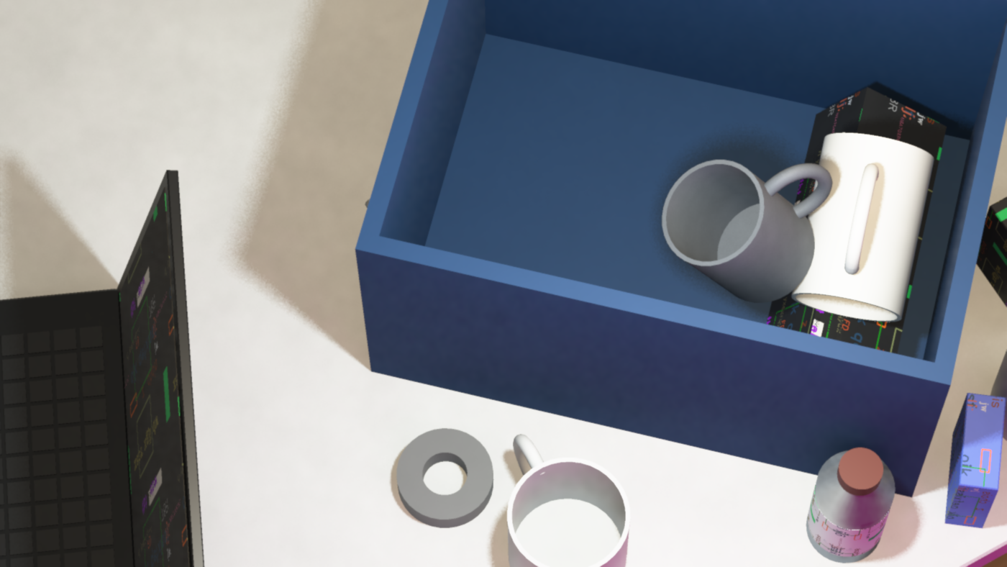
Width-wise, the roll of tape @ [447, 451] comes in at 0.07 meters.
